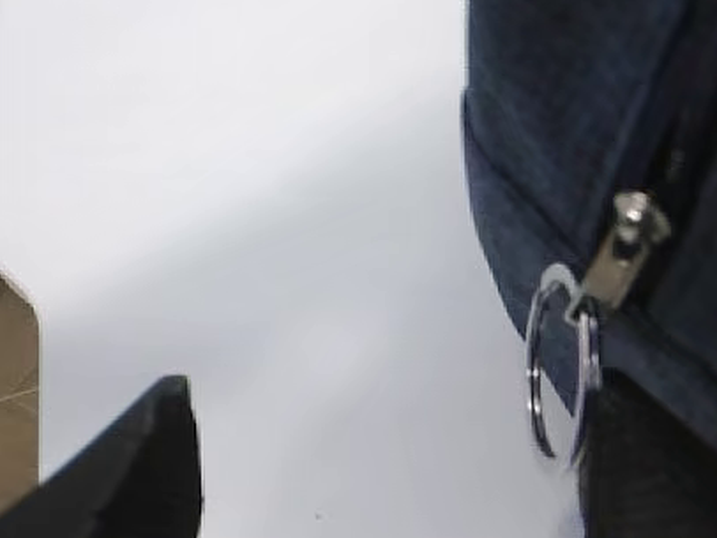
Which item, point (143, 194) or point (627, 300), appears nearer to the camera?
point (627, 300)

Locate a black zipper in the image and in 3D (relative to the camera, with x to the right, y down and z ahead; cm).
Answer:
(707,90), at (3.3, -1.7, 8.1)

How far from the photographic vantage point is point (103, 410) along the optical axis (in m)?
0.254

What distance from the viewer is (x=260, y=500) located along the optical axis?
22.3cm

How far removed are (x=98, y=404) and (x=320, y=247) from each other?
0.264 feet

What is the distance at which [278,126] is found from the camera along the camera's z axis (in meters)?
0.320

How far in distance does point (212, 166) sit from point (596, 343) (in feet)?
0.678

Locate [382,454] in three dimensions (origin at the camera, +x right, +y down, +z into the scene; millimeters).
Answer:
(6, 48, 223)

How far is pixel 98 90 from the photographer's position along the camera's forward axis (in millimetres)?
361

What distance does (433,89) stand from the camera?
12.41 inches

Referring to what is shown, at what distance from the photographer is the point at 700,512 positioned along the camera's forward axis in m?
0.083

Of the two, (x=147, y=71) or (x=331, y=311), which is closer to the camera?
(x=331, y=311)

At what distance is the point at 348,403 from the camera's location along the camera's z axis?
0.235 metres

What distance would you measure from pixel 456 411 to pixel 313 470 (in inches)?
1.57

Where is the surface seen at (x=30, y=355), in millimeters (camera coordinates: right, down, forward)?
(-456, 120, 1238)

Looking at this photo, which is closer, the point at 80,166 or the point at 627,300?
the point at 627,300

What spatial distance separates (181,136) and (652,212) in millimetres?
256

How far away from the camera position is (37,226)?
31.5 cm
